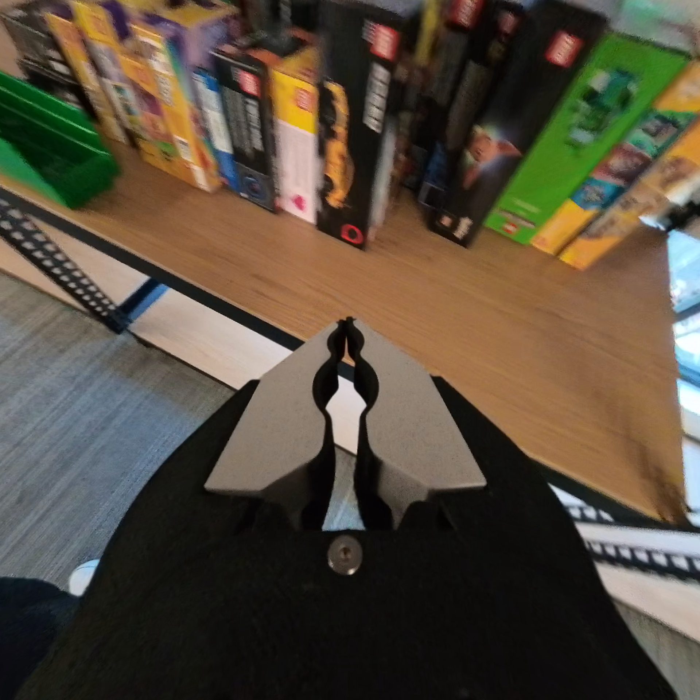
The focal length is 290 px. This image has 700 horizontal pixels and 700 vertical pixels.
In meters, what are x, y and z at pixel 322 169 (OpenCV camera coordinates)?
(-0.038, -0.245, 0.398)

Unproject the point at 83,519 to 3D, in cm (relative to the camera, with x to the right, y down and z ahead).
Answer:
(-73.8, 47.0, 81.3)

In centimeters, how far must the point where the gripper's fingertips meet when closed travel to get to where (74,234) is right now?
58.3

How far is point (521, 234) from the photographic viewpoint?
529 mm

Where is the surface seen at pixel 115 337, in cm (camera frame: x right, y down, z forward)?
(-84.1, -4.6, 105.5)

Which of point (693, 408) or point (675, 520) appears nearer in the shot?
point (675, 520)

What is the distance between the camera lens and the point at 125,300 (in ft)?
3.364

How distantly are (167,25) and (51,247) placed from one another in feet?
1.931

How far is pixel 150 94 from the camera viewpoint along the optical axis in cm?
39.8

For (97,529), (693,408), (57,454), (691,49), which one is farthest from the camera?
(693,408)

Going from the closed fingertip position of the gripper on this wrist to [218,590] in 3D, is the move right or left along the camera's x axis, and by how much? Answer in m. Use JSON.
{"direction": "left", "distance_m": 0.019}

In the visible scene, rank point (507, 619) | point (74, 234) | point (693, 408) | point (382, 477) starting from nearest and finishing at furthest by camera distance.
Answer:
point (507, 619) → point (382, 477) → point (74, 234) → point (693, 408)

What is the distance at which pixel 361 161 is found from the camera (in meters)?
0.364

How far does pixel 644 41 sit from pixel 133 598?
0.576 metres

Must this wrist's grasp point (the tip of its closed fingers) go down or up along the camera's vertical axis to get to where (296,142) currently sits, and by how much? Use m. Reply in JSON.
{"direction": "up", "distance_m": 0.264}

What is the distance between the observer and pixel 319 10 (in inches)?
10.67

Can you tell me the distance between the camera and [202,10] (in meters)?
0.376

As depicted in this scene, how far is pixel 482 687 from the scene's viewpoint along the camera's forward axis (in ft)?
0.123

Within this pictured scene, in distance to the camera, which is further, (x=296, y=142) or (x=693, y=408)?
(x=693, y=408)

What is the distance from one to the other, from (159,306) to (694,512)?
4.315ft

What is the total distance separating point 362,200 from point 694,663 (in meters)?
1.518

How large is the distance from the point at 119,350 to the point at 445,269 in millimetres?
1122

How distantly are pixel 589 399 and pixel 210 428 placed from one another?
19.65 inches

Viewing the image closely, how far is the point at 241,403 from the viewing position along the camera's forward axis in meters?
0.087

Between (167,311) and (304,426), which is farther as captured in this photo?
(167,311)

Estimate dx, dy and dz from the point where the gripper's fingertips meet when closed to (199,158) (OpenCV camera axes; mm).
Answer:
(-227, -279, 294)

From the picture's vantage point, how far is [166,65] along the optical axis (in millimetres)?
355
